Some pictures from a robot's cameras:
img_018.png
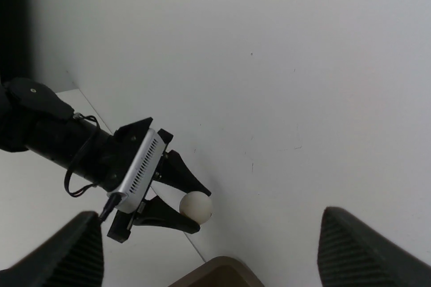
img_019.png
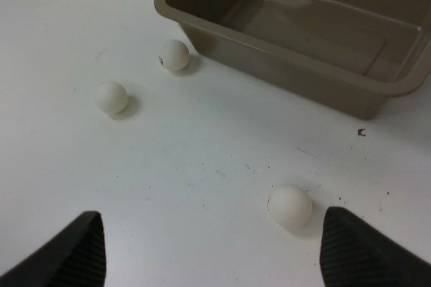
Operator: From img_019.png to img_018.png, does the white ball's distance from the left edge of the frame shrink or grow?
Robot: shrink
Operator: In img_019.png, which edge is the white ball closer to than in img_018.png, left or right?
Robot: right
